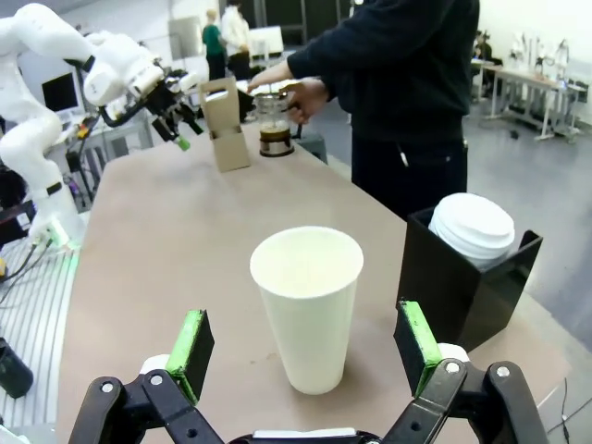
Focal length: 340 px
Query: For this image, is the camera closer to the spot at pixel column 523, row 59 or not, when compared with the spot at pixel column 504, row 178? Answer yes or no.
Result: no
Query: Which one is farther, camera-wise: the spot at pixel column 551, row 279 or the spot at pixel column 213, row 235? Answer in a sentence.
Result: The farther one is the spot at pixel column 551, row 279.
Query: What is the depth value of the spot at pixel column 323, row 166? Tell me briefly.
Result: Somewhere near 82.9 cm.
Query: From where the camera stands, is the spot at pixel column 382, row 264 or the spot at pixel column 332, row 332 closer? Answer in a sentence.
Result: The spot at pixel column 332, row 332 is in front.
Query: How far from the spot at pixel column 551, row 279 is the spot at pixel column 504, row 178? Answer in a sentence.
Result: The distance is about 146.9 cm.
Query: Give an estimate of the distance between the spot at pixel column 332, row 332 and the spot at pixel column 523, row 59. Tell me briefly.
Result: ~557.7 cm
